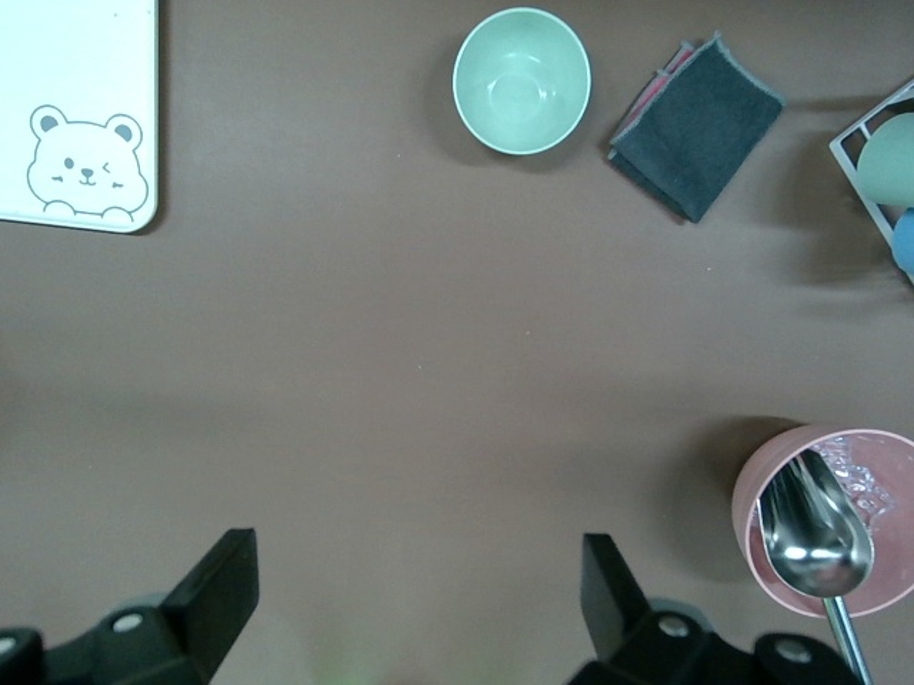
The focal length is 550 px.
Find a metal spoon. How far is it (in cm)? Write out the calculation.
Pixel: (820, 550)
Edges: (799, 591), (873, 546)
Span in pixels = sqrt((873 - 799)**2 + (591 - 546)**2) = 87 px
Physical span ~ 8.1 cm
Depth = focal length * physical span / span in pixels = 550 * 8.1 / 87 = 51.2 cm
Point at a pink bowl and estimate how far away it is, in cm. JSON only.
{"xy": [887, 453], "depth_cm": 54.1}
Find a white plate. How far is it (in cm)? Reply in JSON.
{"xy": [80, 60], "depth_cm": 51.4}
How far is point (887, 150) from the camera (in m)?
0.458
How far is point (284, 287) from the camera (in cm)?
55.6
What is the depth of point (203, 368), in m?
0.571
